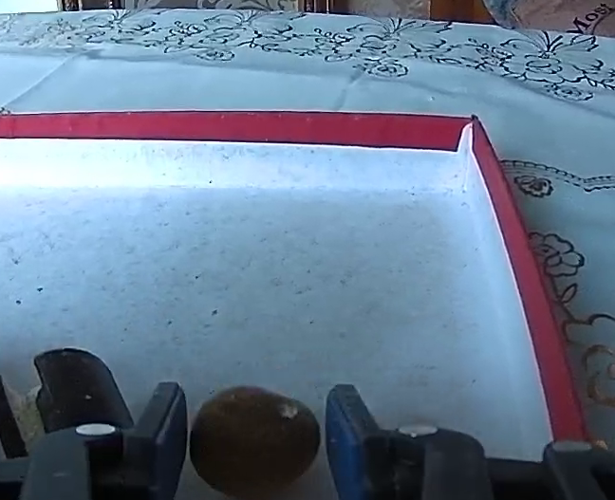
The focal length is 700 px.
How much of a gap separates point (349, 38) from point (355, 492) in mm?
461

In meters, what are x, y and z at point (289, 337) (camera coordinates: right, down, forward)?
(-0.006, 0.028, 0.226)

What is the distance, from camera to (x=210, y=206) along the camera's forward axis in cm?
29.2

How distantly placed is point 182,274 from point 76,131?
9.6cm

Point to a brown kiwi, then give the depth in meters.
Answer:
(255, 438), 0.142 meters

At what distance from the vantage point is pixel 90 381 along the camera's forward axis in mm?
164

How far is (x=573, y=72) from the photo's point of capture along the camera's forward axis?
1.493ft

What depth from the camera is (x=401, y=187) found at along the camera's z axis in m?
0.300

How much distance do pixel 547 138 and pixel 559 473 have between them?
1.009ft

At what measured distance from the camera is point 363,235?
27.3 cm

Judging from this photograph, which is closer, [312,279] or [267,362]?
[267,362]

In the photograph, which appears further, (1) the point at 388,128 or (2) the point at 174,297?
(1) the point at 388,128

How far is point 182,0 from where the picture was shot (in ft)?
3.103

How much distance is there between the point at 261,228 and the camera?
0.279 m

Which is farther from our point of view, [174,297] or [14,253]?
[14,253]

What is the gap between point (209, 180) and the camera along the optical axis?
12.00 inches

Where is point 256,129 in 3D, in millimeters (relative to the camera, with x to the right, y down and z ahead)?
(-21, -51, 297)
